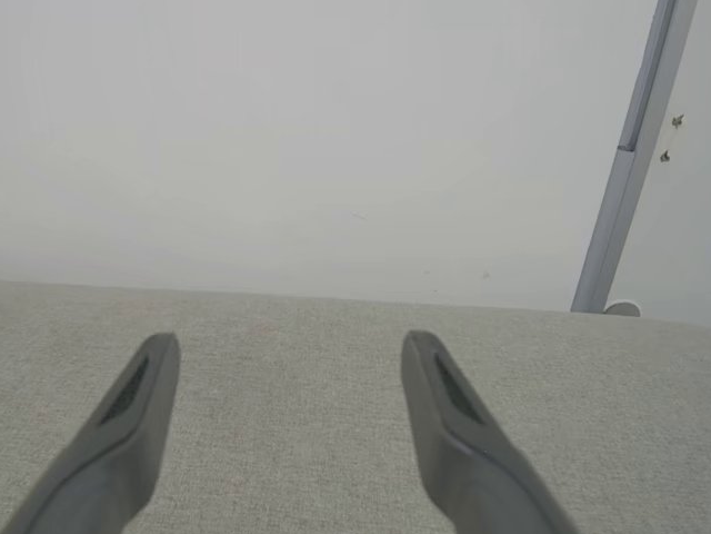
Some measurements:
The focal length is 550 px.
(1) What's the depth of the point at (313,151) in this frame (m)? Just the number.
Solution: 0.575
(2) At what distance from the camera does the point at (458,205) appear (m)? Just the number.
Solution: 0.612
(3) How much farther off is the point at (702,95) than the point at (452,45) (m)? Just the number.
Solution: 0.092
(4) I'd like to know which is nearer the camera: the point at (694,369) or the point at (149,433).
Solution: point at (149,433)
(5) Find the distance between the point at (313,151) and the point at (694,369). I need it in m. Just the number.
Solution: 0.372
